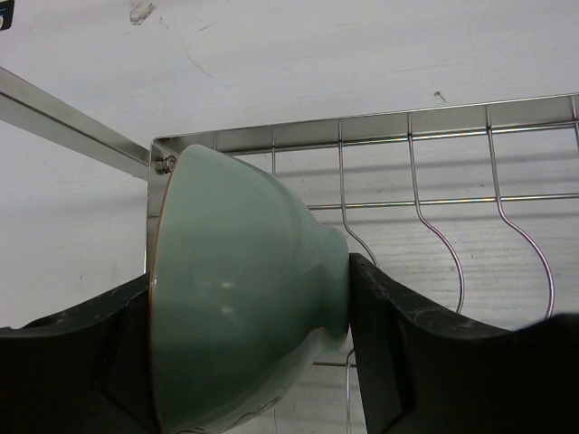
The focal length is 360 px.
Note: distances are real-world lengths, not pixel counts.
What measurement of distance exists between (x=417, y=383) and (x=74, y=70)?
0.375 m

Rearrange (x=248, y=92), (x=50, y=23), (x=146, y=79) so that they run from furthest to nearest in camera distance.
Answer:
(x=50, y=23) → (x=146, y=79) → (x=248, y=92)

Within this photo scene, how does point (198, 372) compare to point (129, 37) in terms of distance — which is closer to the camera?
point (198, 372)

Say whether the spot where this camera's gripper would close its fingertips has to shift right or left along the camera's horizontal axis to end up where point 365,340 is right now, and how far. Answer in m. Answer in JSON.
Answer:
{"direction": "right", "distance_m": 0.031}

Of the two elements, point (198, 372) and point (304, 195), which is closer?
point (198, 372)

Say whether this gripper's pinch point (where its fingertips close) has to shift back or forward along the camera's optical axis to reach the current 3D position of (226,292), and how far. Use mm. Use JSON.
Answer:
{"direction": "back", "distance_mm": 54}

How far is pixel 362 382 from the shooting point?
0.380ft

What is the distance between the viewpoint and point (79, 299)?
279mm

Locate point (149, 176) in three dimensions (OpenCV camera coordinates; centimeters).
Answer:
(-7.7, -2.5, 20.7)

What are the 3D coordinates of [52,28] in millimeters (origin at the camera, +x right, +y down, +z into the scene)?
(-223, -186, 339)

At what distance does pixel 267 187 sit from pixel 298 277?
3.2 cm

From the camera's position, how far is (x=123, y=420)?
0.277 ft

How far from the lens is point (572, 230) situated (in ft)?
0.667

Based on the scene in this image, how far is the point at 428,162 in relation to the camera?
22.9cm

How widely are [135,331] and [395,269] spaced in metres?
0.173

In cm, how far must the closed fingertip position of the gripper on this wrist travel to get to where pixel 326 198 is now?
10.5

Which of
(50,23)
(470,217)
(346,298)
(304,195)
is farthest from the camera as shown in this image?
(50,23)

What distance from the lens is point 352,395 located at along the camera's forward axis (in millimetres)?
218

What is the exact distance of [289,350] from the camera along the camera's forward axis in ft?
0.341

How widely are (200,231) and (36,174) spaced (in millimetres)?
294

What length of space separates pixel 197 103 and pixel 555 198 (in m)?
0.254

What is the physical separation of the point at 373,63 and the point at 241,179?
0.603ft

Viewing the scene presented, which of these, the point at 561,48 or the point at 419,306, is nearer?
the point at 419,306

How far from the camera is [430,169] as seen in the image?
228mm

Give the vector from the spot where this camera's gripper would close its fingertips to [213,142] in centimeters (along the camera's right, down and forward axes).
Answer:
(-3.9, -6.7, 8.0)

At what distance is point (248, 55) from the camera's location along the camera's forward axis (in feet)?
0.912

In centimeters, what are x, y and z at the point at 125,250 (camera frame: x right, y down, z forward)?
(-12.3, 2.3, 27.6)
